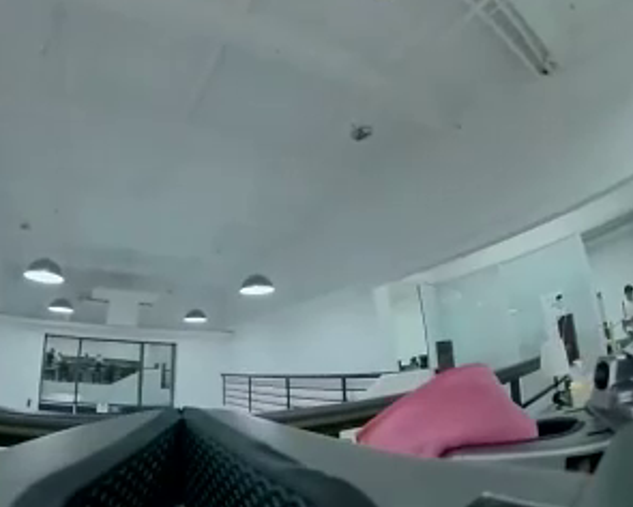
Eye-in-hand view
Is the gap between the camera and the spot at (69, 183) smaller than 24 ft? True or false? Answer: true
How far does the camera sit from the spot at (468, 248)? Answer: The distance from the camera to the spot at (468, 248) comes out to 12.4 ft.
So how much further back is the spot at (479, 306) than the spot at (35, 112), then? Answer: The spot at (479, 306) sits deeper in the scene than the spot at (35, 112), by 10.9 ft.
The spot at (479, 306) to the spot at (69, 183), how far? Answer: As the crow flies, the spot at (479, 306) to the spot at (69, 183) is 21.3 ft.
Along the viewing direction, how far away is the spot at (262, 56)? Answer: In camera coordinates, the spot at (262, 56) has a depth of 8.4 ft.
